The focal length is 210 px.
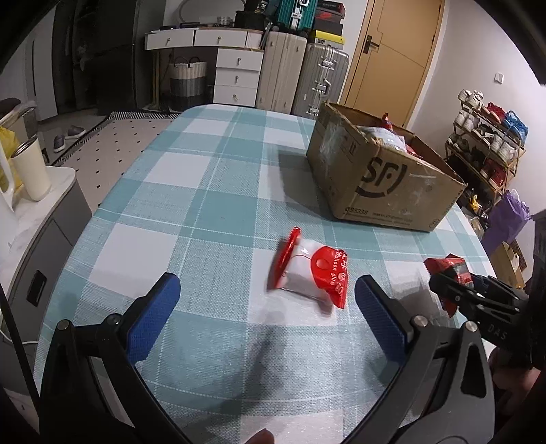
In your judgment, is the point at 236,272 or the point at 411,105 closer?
the point at 236,272

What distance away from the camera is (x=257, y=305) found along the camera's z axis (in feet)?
0.619

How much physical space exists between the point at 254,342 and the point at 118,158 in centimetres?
154.2

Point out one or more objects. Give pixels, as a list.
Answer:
- side cabinet (41,219)
- cream tumbler (31,171)
- shoe rack (488,150)

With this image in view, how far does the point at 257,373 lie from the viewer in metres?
0.142

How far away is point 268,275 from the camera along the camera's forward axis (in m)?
0.216

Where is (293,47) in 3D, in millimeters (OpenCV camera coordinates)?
(229, -1454, 1402)

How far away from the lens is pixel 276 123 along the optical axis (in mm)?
517

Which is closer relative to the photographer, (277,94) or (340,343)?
(340,343)

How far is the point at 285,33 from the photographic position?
1305mm

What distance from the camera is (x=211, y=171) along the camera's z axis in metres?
0.322

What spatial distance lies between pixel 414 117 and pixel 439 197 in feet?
10.083

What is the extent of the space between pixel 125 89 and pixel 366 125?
7.185 ft

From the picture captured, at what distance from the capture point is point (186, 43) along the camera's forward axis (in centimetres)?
124.5

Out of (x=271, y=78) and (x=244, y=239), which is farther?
(x=271, y=78)

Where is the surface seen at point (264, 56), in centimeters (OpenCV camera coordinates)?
(-3.1, -139.6, 148.2)

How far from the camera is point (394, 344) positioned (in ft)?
0.198

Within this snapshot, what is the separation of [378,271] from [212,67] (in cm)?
221.0
